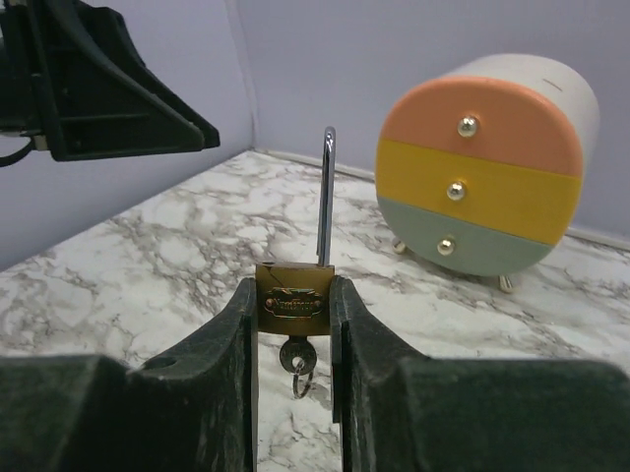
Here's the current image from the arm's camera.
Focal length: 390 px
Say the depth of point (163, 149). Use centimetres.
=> 24.5cm
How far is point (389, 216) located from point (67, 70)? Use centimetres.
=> 39.3cm
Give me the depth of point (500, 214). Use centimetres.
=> 42.6cm
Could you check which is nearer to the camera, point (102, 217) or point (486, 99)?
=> point (486, 99)
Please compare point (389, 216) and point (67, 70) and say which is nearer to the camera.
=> point (67, 70)
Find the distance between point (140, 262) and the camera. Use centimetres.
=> 59.1cm
